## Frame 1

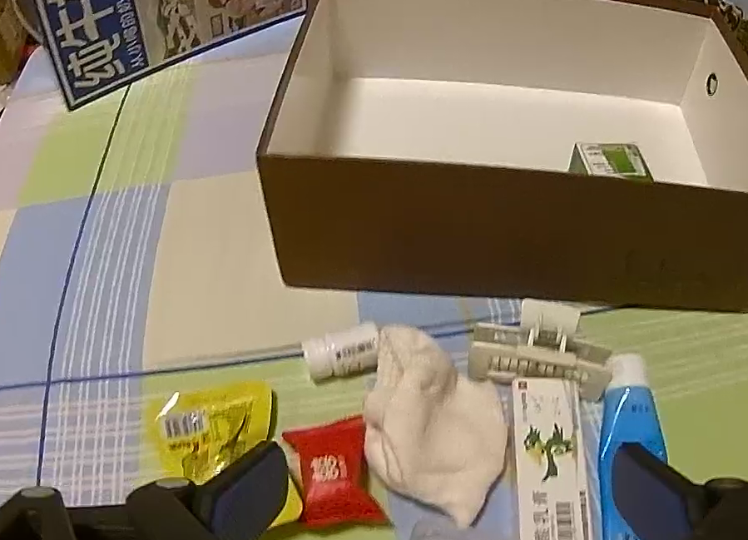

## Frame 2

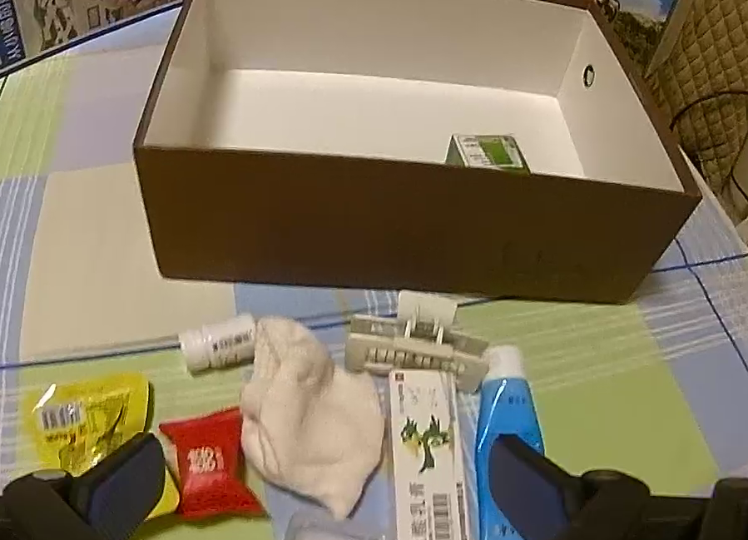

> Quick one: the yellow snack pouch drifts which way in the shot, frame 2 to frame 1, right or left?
right
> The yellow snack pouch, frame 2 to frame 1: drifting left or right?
right
